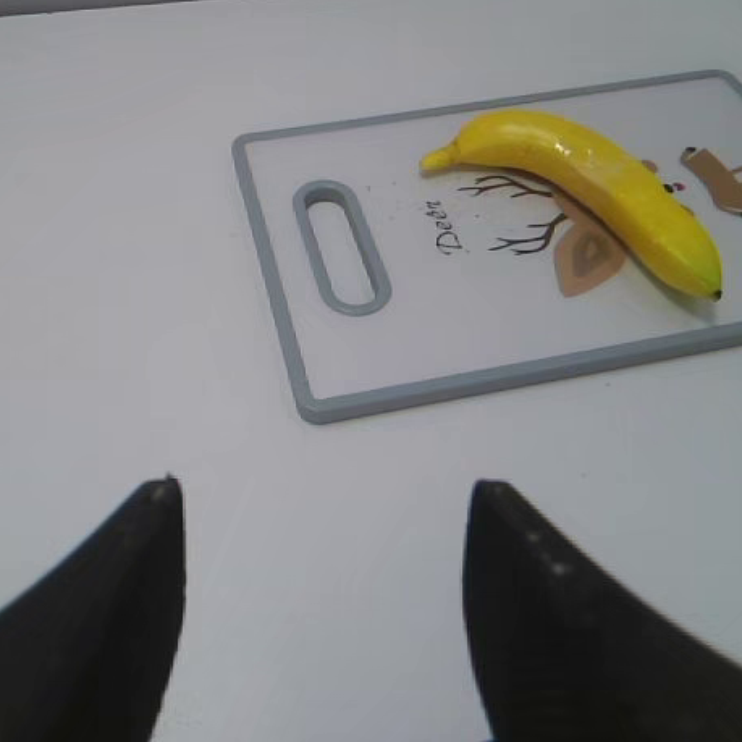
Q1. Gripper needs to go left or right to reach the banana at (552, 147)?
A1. Right.

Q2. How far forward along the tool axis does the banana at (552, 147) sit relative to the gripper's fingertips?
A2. ~15.0 inches.

